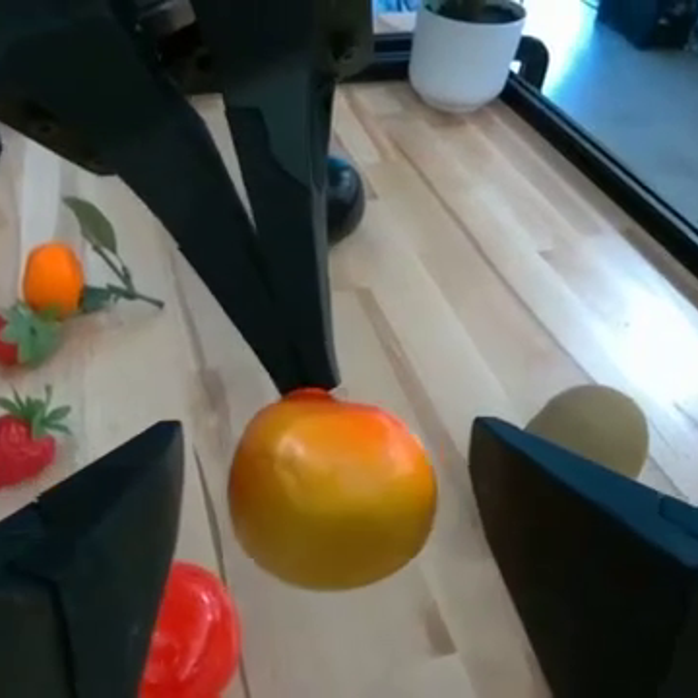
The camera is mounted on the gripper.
Operator: Would a rightward sideways sweep of the gripper, in the camera's view, be the direction that could clip the strawberry located at <20, 448>?
Robot: no
Operator: If the leaf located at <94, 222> gets towed away from the middle of the image, which side goes first, left or right?
Robot: left
Operator: Suppose a grasp at the current spot misses the leaf. Seen from the camera, which side of the leaf did the empty grasp land on, right or left?
Robot: right
Operator: If someone viewed this photo upside down, would the strawberry located at <20, 448> look higher than the leaf to them?
Robot: yes
Operator: If the picture loses rows of pixels from its top, does the strawberry located at <20, 448> outlast the leaf?
Robot: yes
